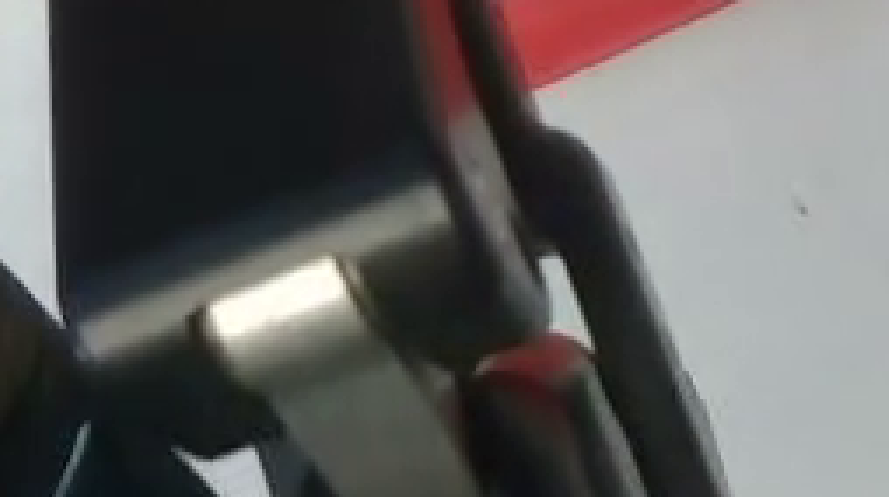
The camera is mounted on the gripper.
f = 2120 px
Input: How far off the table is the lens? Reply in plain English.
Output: The lens's height over the table is 43.0 centimeters.
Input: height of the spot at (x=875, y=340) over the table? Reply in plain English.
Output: Measured up from the table, the spot at (x=875, y=340) is at 0.0 centimeters.
